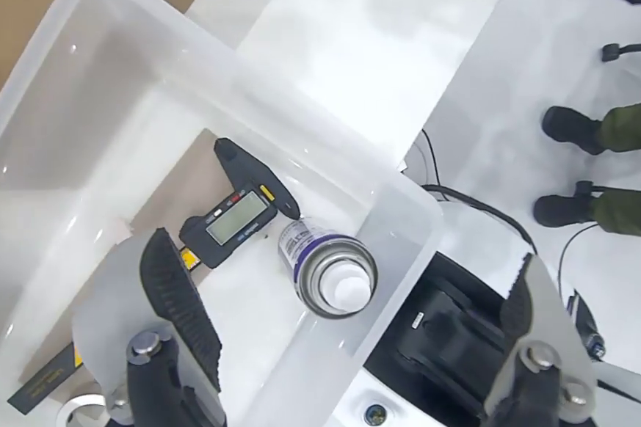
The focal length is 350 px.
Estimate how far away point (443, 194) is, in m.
1.03
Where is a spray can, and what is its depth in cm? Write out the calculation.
Position in the image: (333, 268)
Edges: (294, 280), (366, 249)
Size in the image = √((366 − 294)² + (280 − 249)²) = 78 px
Real size ≈ 3.9 cm
Distance = focal length × real size ÷ size in the image = 350 × 3.9 ÷ 78 = 17.5 cm
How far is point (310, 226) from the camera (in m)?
0.23
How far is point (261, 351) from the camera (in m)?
0.27
